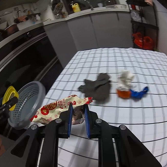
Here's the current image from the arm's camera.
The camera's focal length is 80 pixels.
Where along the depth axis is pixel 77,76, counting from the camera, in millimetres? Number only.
331

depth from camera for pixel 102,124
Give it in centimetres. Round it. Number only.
7

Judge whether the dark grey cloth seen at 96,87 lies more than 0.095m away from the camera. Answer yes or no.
yes

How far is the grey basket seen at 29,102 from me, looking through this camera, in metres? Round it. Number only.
0.41

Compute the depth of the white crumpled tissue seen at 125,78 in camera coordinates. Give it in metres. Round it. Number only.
0.19

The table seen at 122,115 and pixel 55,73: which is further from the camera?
pixel 55,73

